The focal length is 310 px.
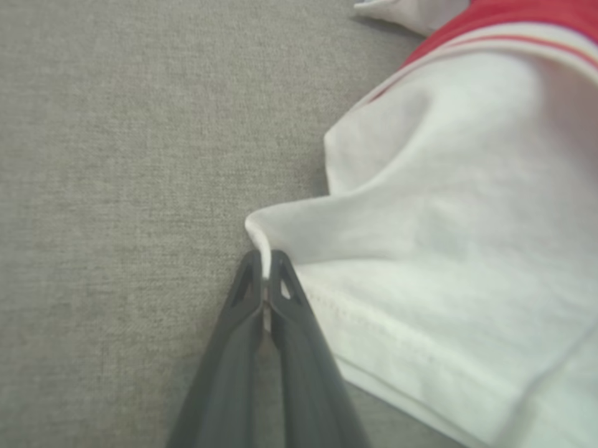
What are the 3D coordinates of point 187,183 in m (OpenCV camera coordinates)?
(-0.038, -0.014, 0.101)

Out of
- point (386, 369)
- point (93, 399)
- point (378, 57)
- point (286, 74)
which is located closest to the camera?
point (93, 399)

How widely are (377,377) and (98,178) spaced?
10.8cm

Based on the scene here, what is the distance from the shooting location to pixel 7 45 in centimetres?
10.7

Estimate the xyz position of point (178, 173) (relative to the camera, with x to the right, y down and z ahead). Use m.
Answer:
(-0.041, -0.017, 0.102)

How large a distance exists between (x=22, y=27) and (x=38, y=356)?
5.13 inches

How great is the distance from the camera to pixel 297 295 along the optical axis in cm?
8.3

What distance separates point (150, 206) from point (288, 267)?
48 millimetres

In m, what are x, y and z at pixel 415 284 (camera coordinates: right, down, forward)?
(0.038, 0.020, 0.102)

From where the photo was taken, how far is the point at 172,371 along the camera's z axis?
7.9cm

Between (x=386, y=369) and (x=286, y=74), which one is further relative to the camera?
(x=286, y=74)

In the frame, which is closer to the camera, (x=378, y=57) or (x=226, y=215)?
(x=226, y=215)

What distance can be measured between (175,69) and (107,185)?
59 millimetres

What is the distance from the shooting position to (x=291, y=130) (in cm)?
12.4

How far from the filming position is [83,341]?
7.5cm

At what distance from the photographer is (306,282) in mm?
100

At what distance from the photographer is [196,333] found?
84 mm

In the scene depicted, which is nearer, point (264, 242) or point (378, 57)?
point (264, 242)

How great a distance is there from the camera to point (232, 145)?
0.113 meters

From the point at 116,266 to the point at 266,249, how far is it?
0.045 m

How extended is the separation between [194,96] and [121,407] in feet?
0.355

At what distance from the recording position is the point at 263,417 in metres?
0.082

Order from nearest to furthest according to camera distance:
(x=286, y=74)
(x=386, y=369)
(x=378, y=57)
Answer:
(x=386, y=369), (x=286, y=74), (x=378, y=57)
